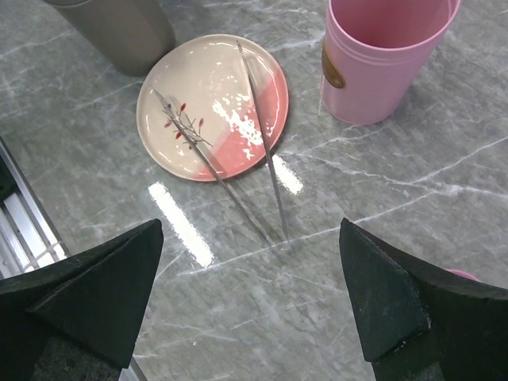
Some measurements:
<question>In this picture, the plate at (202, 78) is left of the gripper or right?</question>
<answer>Left.</answer>
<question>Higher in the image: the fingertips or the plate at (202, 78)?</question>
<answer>The plate at (202, 78).</answer>
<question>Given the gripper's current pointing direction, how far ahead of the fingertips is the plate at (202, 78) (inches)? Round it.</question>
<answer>12 in.</answer>
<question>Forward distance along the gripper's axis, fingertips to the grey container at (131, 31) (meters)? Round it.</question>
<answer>0.31 m.</answer>
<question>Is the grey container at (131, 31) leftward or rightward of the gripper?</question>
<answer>Left.</answer>
